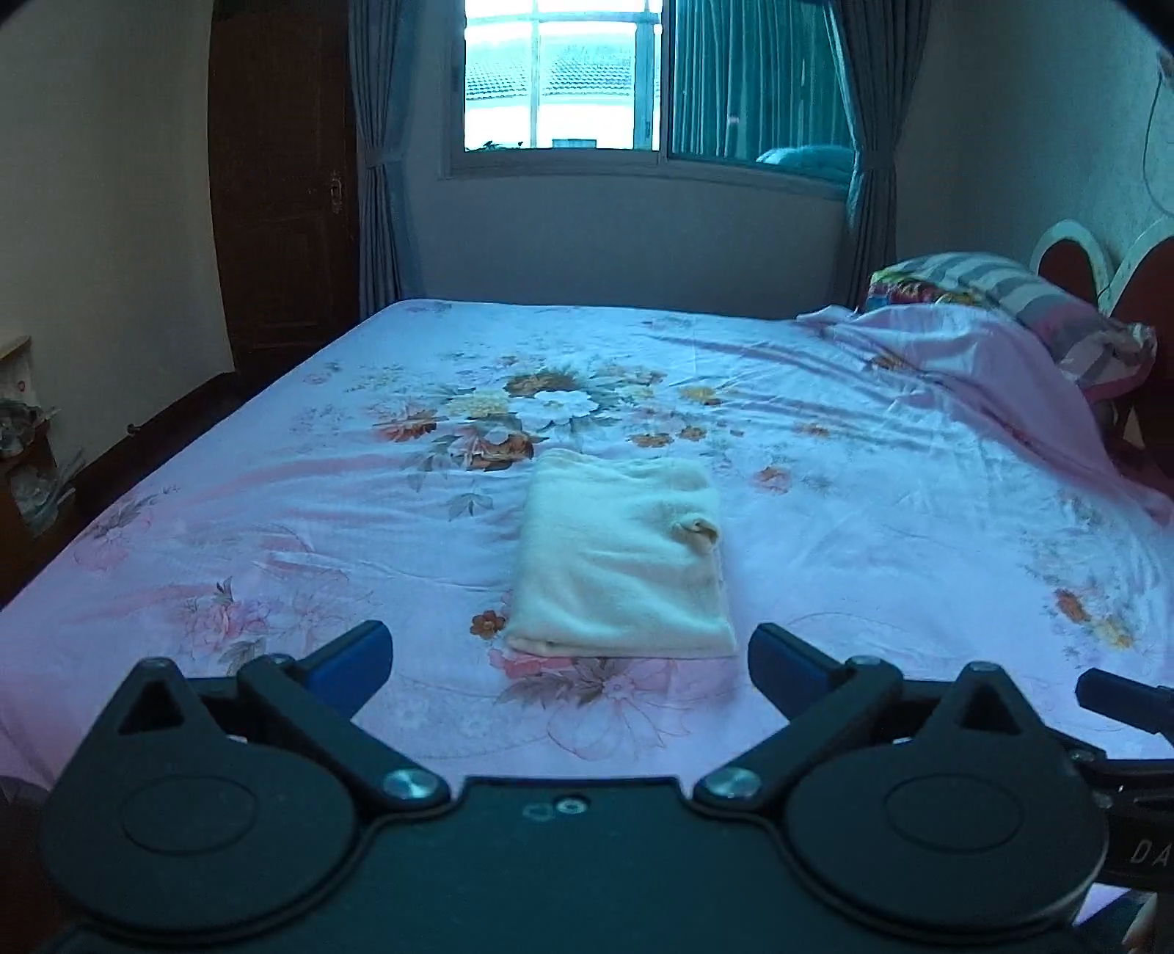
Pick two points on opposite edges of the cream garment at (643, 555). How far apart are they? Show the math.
Actual size ≈ 18.0 cm
Edge pixels: (517, 551), (720, 559)
Size in pixels = √((720 - 517)² + (559 - 551)²) = 203 px
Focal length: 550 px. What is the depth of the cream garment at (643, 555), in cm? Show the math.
Depth = focal length × actual size / size in pixels = 550 × 18.0 / 203 = 48.8 cm
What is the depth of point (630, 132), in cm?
185.2
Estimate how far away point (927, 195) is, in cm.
159.6
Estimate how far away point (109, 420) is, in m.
1.711
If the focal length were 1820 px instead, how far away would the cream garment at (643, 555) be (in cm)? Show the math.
Depth = focal length × actual size / size in pixels = 1820 × 18.0 / 203 = 161.4 cm
